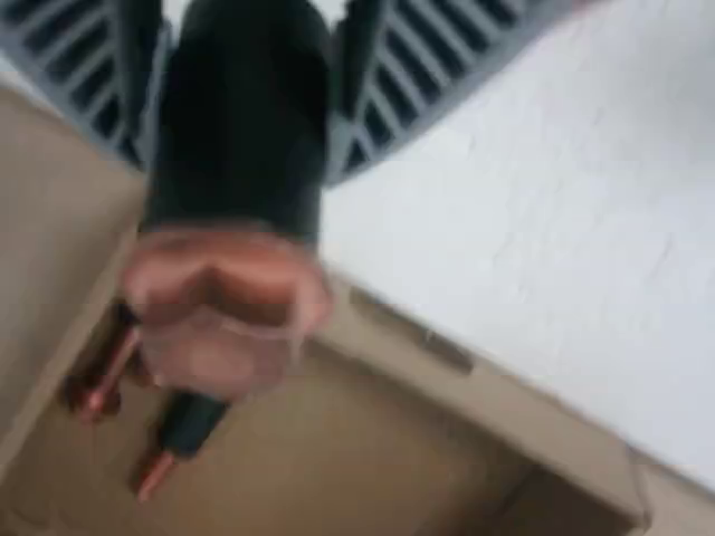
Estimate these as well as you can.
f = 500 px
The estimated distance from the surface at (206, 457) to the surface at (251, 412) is 3 centimetres.
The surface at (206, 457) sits 28 centimetres from the camera.
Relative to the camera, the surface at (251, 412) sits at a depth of 28 centimetres.
